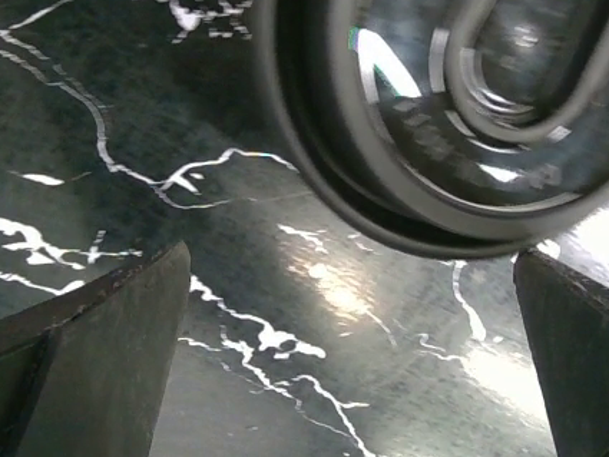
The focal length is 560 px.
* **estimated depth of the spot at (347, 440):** 24 centimetres
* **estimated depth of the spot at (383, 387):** 23 centimetres
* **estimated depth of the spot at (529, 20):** 9 centimetres
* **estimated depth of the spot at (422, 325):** 23 centimetres
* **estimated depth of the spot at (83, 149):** 18 centimetres
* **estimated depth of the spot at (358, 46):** 8 centimetres
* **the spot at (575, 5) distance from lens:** 9 centimetres
